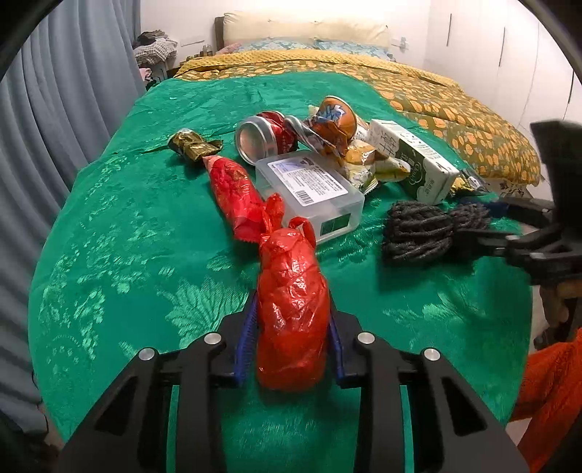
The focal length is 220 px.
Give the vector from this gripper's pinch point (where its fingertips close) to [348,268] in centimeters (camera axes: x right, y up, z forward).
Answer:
(4.2, 1.7, 2.7)

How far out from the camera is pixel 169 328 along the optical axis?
0.423ft

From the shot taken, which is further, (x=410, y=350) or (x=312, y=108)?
(x=312, y=108)

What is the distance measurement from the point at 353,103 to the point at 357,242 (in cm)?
39.2

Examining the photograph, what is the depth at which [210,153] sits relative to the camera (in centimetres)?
22.9

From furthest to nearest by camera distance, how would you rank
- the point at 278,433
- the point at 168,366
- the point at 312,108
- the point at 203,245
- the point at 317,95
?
1. the point at 317,95
2. the point at 312,108
3. the point at 203,245
4. the point at 278,433
5. the point at 168,366

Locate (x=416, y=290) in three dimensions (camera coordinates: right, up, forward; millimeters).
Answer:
(94, -35, 145)

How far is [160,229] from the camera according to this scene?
0.598 ft

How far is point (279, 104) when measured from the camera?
0.37 m

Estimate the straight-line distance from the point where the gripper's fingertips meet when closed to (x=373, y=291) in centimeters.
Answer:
6.0

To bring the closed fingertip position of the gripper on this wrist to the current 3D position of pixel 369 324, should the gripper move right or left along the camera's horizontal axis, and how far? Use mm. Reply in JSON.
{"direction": "right", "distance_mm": 51}

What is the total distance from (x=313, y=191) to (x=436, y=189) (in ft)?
0.42

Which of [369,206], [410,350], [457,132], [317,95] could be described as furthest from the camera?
[457,132]

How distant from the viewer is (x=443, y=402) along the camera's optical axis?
42 mm

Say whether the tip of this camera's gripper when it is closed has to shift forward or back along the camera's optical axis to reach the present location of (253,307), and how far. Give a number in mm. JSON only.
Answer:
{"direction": "back", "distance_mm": 30}

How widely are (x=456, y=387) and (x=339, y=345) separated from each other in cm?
4.9

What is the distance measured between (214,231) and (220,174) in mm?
55

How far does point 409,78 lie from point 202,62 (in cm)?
101.2

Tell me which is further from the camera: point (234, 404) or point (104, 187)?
point (104, 187)

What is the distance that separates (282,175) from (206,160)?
0.09m

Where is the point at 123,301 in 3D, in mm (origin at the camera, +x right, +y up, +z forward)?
(-134, -47, 137)

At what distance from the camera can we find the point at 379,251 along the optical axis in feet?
0.55

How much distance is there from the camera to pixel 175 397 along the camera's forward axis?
9.9 cm

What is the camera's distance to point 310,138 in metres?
0.17

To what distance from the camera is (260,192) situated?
195mm

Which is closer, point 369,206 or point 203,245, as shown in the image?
point 203,245

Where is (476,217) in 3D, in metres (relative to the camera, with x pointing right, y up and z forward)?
(0.156, 0.021, 0.137)
